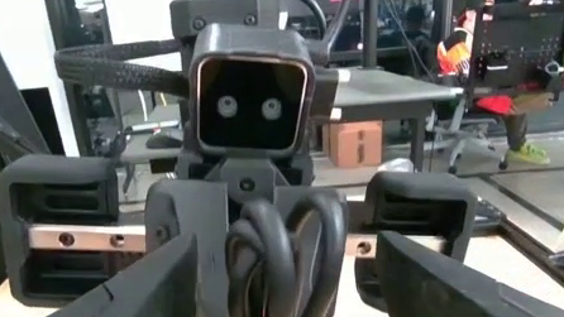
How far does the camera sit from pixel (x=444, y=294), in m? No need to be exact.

Maybe 0.08m.

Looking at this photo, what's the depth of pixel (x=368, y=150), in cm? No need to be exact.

That's 315cm.

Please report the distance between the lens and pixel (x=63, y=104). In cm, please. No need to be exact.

324cm, roughly.

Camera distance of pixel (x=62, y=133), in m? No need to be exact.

That's 3.20m.

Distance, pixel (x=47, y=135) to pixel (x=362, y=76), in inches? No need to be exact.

About 111in, straight-line.

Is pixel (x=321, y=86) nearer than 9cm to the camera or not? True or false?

false

